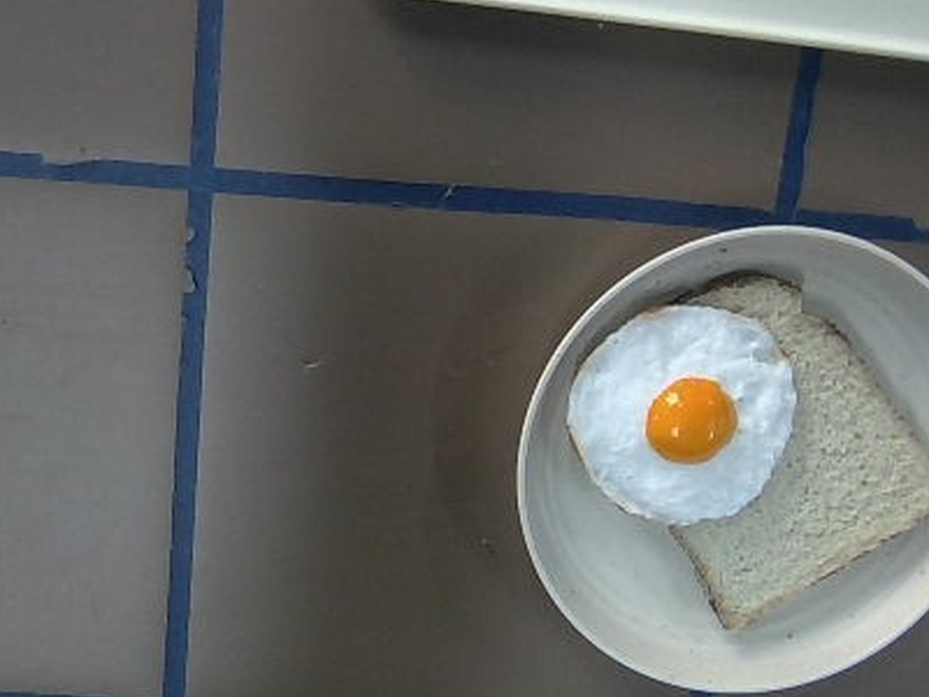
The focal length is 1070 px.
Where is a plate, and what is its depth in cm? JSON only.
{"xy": [614, 568], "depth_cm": 47.4}
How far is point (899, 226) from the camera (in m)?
0.449
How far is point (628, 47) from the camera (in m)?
0.430
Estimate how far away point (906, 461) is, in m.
0.450
